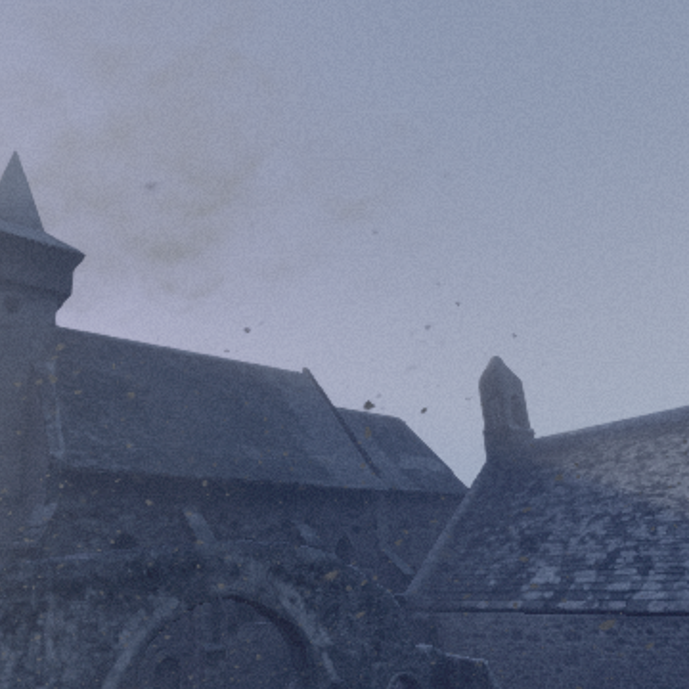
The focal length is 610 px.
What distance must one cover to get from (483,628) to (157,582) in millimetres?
11255

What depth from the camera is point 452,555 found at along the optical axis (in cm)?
2282

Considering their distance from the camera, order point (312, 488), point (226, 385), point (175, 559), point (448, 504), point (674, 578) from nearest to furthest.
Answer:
point (175, 559), point (674, 578), point (312, 488), point (226, 385), point (448, 504)

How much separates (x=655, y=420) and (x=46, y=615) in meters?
21.0

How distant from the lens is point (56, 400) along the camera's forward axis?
59.9 ft

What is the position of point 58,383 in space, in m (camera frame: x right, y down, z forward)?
(-9.55, 1.39, 19.30)

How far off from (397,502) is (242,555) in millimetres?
12067

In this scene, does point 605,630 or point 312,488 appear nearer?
point 605,630

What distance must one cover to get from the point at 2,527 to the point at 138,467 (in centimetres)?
443

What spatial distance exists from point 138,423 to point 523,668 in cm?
1409

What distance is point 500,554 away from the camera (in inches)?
843

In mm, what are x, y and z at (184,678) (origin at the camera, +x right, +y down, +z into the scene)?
(-4644, 9679, 16703)

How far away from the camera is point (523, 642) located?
18.6 meters

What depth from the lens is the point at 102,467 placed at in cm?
1666

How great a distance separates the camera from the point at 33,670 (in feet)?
36.7

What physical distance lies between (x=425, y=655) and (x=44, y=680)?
10.4m

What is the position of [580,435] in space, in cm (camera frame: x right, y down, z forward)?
(911, 375, 2517)

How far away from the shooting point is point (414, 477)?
27456 millimetres

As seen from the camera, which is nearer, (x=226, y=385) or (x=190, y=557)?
(x=190, y=557)

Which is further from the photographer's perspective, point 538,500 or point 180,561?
point 538,500

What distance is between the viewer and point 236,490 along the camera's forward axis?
66.3ft

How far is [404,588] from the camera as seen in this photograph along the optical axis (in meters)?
22.4

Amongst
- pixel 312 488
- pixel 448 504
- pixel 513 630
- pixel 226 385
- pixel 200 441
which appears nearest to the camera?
pixel 513 630
